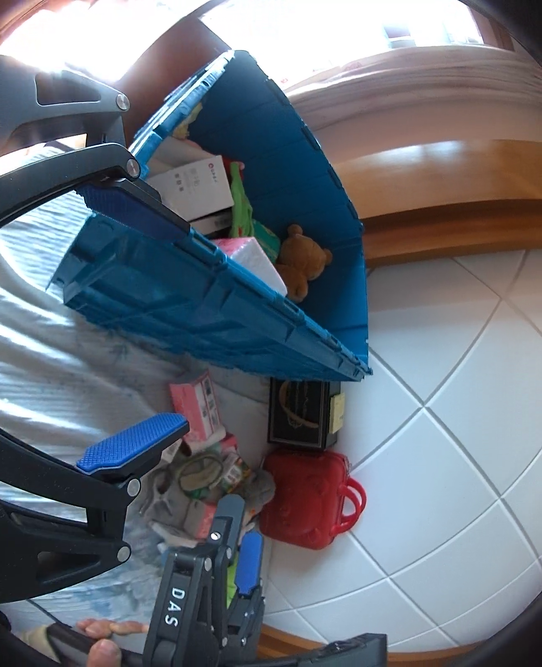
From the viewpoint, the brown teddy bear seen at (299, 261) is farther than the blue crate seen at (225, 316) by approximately 16.4 inches.
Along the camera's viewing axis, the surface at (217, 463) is 17.6 inches out.
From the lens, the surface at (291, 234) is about 24.6 inches away.
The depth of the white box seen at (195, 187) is 11.5 inches.
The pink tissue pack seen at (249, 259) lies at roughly 10.6 inches from the camera.
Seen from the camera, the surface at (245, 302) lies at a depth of 7.8 inches.
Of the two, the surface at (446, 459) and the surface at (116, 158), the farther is the surface at (446, 459).
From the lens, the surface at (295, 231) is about 24.3 inches away.
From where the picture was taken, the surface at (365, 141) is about 38.1 inches away.
